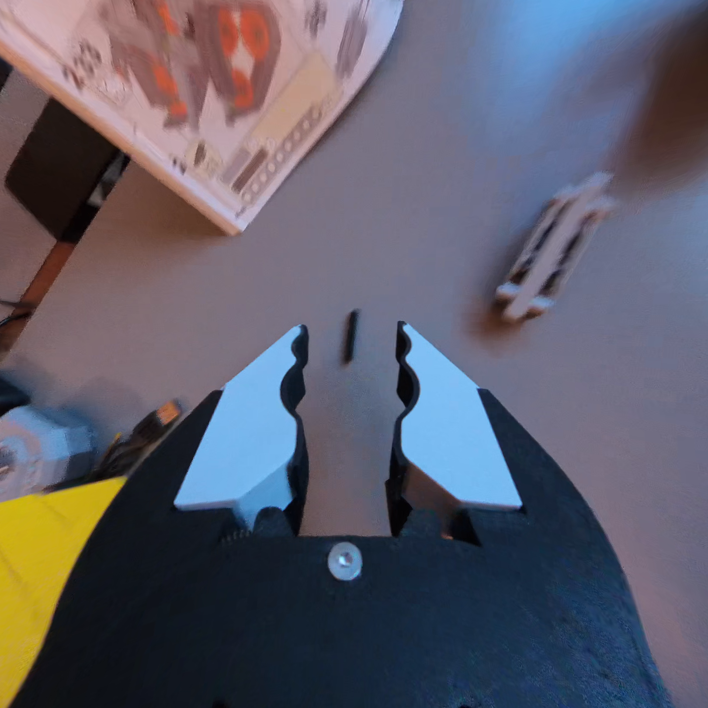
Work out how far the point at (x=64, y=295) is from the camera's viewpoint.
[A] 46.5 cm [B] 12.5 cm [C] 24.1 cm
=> [C] 24.1 cm
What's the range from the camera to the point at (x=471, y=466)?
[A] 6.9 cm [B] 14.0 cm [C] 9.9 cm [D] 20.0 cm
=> [A] 6.9 cm
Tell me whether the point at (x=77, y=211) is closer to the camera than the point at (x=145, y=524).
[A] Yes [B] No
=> [B] No
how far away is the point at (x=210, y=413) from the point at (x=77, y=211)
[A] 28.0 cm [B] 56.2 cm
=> [A] 28.0 cm
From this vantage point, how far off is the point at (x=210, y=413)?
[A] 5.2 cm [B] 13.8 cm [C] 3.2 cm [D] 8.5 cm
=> [D] 8.5 cm
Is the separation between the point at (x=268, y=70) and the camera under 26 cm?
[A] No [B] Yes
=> [B] Yes
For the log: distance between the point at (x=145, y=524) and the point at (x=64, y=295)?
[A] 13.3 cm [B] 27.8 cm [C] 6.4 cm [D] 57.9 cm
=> [B] 27.8 cm
